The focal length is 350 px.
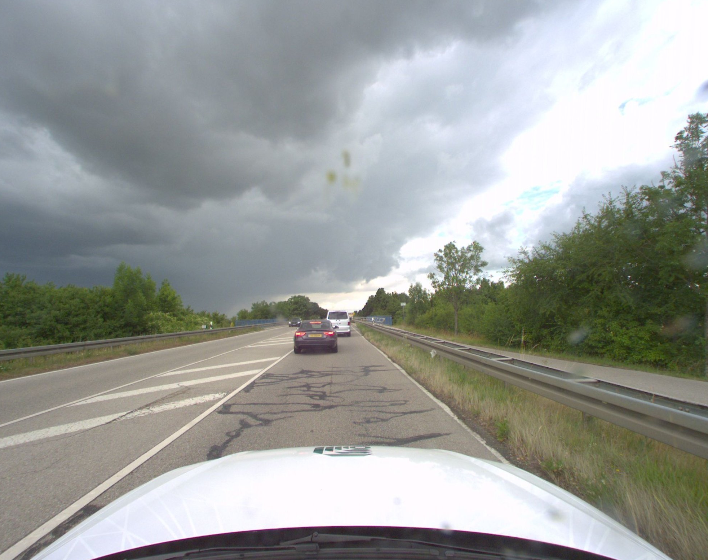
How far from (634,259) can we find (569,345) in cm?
340

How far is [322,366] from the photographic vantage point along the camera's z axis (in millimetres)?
10554

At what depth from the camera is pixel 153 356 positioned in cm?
1428

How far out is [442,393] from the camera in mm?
6387

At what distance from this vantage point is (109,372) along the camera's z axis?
32.4 feet

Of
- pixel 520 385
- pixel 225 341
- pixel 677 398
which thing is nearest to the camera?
pixel 520 385

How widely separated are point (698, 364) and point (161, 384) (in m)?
13.3

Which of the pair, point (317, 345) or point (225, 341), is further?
point (225, 341)

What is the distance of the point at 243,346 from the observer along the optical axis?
1800 cm

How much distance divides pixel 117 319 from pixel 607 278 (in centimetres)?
2437

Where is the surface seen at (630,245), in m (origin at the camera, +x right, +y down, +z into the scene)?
(7.26, -0.85, 9.74)

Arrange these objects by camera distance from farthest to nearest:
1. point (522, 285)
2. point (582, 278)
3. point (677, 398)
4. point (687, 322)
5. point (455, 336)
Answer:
point (455, 336) > point (522, 285) > point (582, 278) > point (687, 322) > point (677, 398)

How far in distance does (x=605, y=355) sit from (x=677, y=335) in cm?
196

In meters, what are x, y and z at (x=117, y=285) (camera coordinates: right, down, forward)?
(-14.96, 0.41, 21.38)

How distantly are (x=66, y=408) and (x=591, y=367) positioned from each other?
1199cm

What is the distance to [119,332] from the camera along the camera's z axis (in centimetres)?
2036

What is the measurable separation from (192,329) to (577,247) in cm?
2624

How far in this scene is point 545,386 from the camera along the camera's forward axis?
4.40m

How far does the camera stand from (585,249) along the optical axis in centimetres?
1152

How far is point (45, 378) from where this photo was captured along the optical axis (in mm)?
8991

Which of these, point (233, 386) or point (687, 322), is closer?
point (233, 386)

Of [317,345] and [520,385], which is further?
[317,345]

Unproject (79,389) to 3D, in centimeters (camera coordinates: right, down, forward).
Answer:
(-620, 243, 738)
